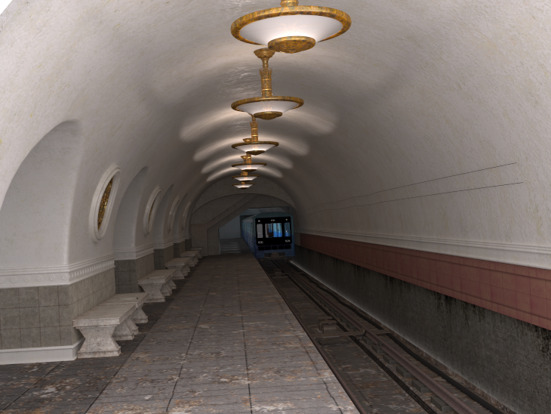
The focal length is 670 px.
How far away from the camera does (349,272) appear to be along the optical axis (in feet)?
68.2

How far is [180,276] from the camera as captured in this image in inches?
813

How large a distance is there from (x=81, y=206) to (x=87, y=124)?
5.76 ft

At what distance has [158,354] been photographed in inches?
340

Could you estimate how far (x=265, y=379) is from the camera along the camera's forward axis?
699 cm

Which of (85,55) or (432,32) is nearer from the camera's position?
(85,55)

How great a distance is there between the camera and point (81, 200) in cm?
898

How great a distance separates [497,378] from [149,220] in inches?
383

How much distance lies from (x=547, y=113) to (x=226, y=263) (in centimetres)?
2181

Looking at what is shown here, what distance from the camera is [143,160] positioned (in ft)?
40.7

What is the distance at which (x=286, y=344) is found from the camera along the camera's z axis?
8.94 m

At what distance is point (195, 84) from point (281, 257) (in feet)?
88.2

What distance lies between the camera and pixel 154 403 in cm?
624

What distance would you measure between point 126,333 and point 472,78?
19.8 ft

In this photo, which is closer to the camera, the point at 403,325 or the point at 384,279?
the point at 403,325

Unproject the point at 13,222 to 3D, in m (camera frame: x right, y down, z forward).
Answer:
(-3.35, 0.20, 8.50)

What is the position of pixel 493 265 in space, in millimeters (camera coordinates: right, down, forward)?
(2903, 781, 8979)

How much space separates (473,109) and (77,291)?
5610mm

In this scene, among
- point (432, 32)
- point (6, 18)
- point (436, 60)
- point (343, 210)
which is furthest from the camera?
point (343, 210)

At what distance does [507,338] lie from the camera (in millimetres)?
8866

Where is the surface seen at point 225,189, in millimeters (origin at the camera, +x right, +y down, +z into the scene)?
(-2497, -879, 33239)

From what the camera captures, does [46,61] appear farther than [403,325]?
No

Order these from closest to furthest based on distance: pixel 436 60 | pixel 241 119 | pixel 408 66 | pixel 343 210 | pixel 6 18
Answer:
pixel 6 18
pixel 436 60
pixel 408 66
pixel 241 119
pixel 343 210
